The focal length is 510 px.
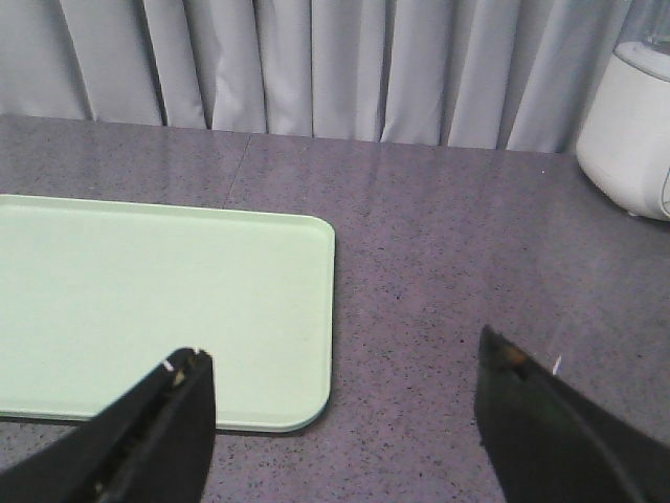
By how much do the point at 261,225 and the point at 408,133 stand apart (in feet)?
1.042

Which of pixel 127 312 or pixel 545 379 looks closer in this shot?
pixel 545 379

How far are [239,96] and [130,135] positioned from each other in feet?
0.532

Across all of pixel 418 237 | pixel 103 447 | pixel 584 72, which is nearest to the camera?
pixel 103 447

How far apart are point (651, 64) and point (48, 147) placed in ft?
2.403

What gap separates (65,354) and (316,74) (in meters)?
0.496

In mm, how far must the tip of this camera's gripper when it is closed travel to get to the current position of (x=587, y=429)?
53

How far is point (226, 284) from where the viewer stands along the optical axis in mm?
470

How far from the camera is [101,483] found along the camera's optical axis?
0.067m

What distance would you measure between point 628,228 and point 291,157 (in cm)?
42.7

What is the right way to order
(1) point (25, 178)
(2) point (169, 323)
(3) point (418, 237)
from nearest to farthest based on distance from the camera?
1. (2) point (169, 323)
2. (3) point (418, 237)
3. (1) point (25, 178)

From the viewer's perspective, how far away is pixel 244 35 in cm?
69.9

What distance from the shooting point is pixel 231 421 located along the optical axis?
343 millimetres

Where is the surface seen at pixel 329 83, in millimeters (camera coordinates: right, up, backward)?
(-4, 220, -728)

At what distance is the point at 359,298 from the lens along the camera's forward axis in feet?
1.544

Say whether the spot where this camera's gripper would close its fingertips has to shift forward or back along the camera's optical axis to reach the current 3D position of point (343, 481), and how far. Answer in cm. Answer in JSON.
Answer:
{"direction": "forward", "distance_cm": 20.7}

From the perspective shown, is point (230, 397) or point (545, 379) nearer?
point (545, 379)

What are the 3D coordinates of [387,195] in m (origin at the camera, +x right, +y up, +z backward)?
(0.070, 0.054, -0.638)

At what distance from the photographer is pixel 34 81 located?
2.424 ft

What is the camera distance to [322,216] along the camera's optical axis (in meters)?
0.587

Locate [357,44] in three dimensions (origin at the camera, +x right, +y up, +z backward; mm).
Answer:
(35, 264, -702)

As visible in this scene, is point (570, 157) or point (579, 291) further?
point (570, 157)

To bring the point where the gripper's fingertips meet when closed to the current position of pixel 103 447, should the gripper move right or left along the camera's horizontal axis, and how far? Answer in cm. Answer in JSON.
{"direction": "left", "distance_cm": 3.6}

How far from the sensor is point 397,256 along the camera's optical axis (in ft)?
1.740

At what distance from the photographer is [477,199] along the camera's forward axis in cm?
64.6

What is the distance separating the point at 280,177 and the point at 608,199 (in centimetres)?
42.2

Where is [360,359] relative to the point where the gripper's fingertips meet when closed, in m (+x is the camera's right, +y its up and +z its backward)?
(0.020, -0.064, -0.292)
